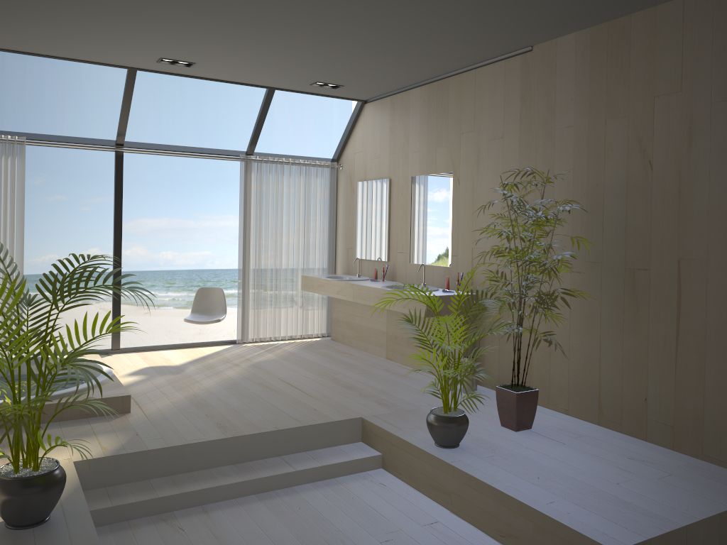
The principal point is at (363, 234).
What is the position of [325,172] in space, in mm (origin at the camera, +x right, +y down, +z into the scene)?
(-447, -738, 7391)

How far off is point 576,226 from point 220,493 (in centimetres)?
294

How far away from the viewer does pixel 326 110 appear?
57.6 ft

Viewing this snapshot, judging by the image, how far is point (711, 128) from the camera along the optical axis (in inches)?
144

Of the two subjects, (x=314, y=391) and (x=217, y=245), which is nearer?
(x=314, y=391)

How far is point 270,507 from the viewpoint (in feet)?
11.6

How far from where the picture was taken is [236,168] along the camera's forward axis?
55.8ft

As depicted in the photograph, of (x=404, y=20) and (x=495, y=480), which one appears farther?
(x=404, y=20)

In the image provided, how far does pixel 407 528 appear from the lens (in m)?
3.31

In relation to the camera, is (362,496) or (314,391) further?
(314,391)

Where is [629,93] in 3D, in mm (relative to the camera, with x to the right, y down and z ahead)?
(1743, -928, 4121)

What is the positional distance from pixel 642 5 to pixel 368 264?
12.7ft

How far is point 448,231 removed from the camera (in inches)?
226

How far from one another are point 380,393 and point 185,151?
339 cm

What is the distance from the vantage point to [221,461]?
3.86 meters

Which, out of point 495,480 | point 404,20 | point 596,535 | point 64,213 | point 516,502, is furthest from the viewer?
point 64,213

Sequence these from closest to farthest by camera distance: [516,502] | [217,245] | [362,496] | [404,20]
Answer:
[516,502]
[362,496]
[404,20]
[217,245]

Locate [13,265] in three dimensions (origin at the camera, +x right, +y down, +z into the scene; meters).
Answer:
(-3.22, 0.28, 5.78)

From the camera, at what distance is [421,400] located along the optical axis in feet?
15.9

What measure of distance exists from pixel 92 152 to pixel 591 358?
1440 centimetres

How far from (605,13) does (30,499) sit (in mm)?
4203

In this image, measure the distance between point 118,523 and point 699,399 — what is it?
131 inches

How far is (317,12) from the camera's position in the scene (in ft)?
13.8
